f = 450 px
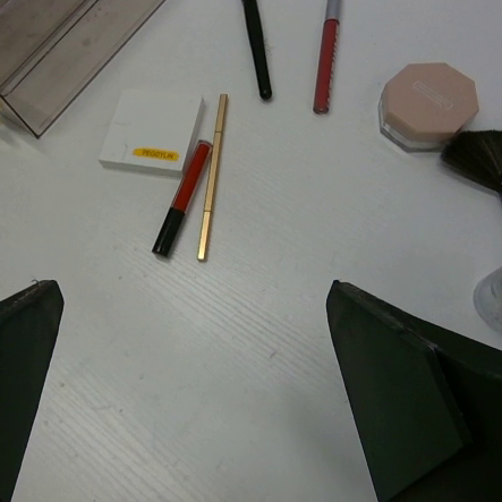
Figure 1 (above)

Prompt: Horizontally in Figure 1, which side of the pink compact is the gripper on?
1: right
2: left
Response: 2

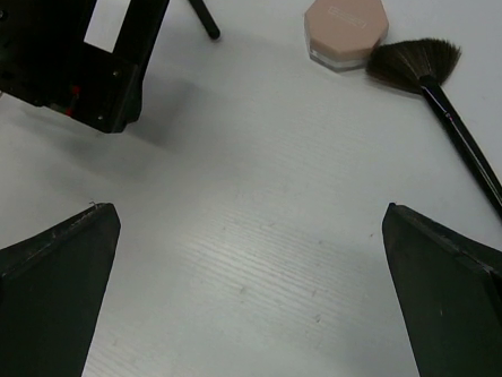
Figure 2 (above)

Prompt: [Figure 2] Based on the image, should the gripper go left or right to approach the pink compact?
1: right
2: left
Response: 1

